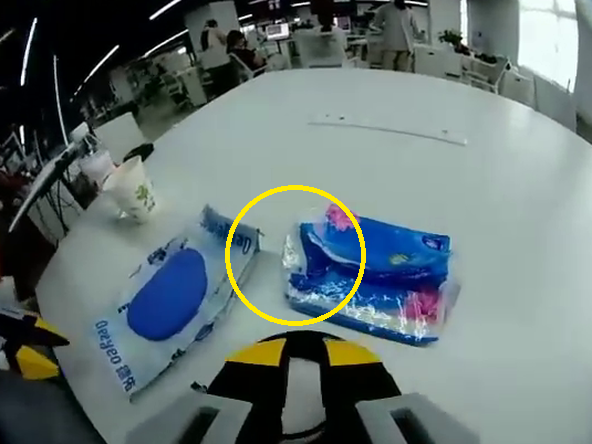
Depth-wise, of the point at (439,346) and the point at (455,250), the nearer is the point at (439,346).
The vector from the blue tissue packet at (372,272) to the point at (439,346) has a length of 3.3 in.
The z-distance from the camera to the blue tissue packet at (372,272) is 6.7 in.
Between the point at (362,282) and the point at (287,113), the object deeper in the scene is the point at (287,113).
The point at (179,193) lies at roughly 13.0 in from the camera.
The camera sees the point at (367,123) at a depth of 15.4 in.
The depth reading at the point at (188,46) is 122.3 in.
